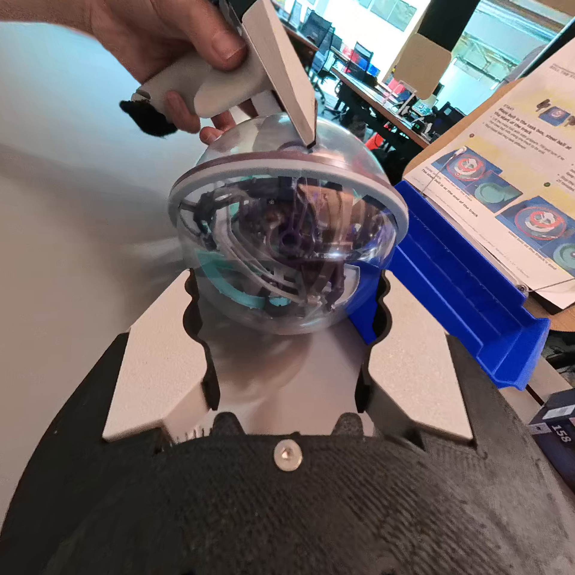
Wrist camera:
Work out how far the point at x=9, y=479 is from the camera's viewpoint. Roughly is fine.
11 centimeters.
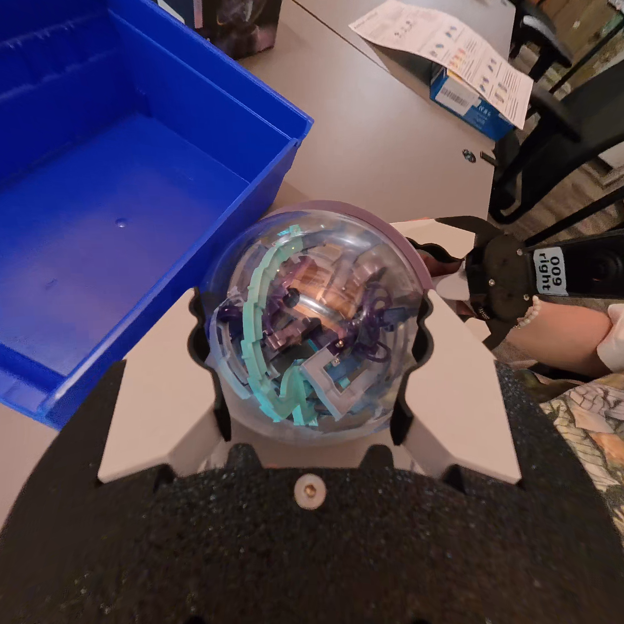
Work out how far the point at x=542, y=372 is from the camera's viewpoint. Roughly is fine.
46 centimeters.
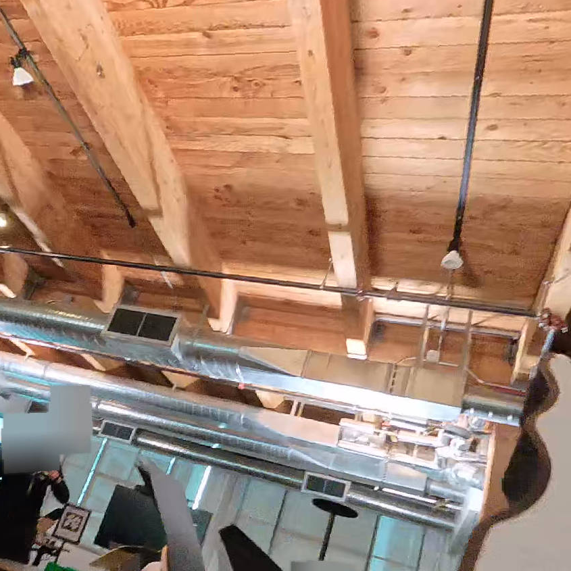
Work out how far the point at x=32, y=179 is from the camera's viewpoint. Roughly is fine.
418 centimeters.
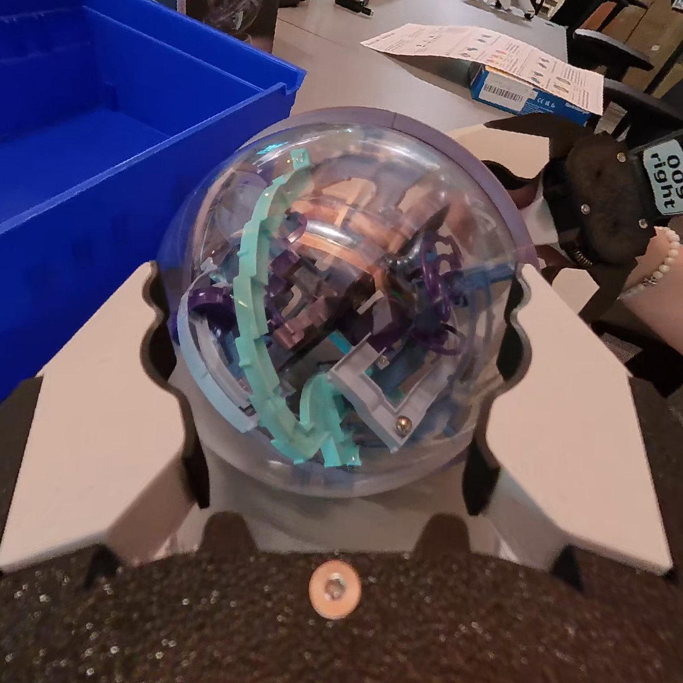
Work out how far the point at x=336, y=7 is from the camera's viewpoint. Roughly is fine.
83 centimeters.
